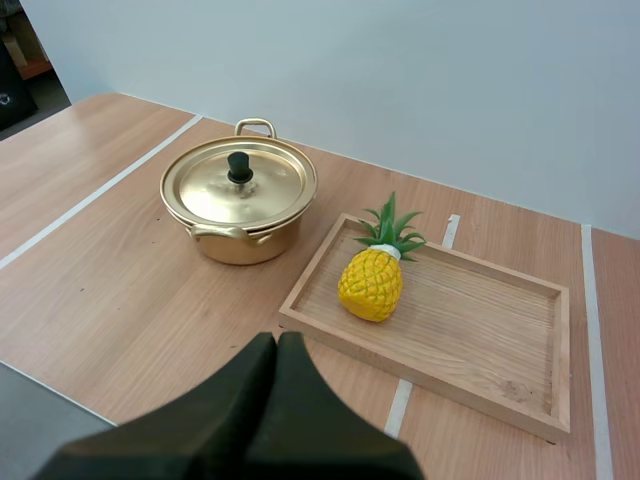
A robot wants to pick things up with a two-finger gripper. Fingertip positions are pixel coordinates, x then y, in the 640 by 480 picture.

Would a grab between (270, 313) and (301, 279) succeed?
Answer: No

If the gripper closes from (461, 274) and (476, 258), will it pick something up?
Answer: Yes

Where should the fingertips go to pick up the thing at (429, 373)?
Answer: [[404, 385], [413, 355]]

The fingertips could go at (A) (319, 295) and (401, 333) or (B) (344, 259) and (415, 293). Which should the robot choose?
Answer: B

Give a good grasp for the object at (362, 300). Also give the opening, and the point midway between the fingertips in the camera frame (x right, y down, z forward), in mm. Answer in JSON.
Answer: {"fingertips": [[346, 250], [409, 276]], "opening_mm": 71, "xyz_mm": [54, 20, 401]}

